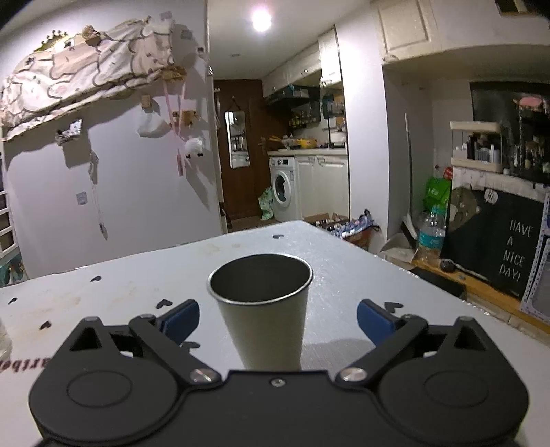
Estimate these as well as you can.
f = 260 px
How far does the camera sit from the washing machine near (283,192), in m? 3.0
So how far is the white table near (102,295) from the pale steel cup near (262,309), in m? 0.4
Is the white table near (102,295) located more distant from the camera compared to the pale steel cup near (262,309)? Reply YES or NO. YES
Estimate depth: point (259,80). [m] 3.0
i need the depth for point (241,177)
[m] 3.3
